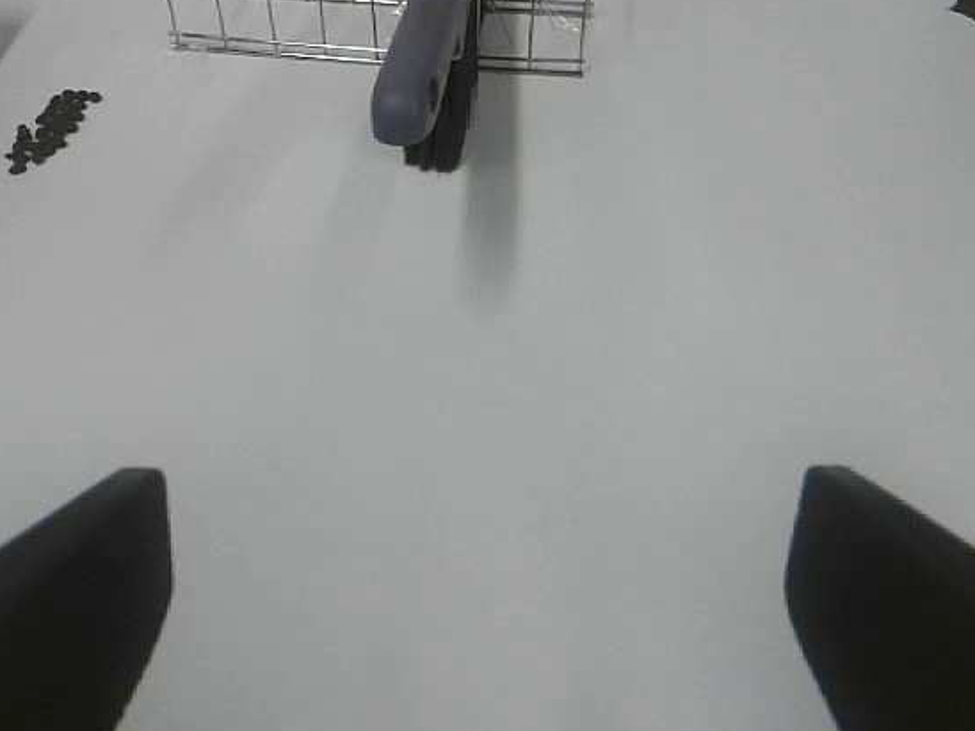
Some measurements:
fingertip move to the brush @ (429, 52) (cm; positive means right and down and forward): [-2, -3, 34]
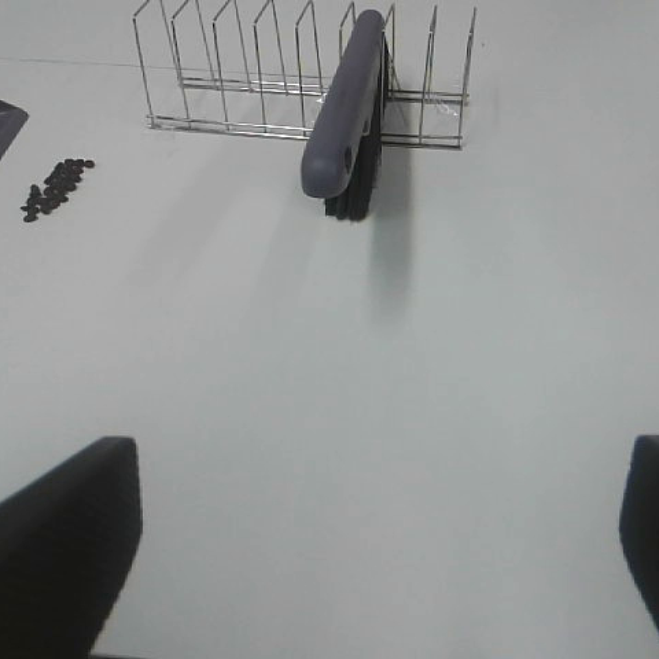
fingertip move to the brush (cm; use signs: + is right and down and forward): [-2, -3, 38]
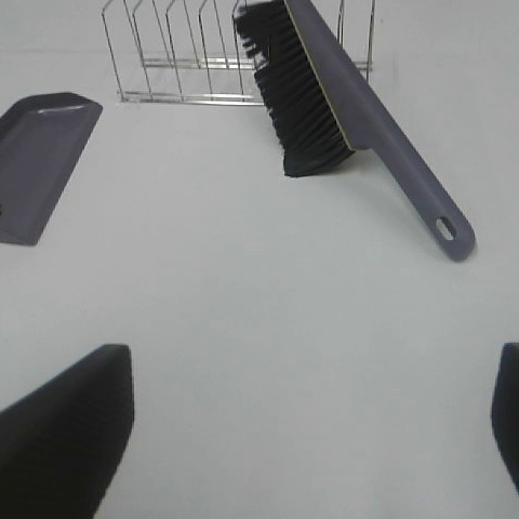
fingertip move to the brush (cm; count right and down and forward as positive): [4, -1, 40]
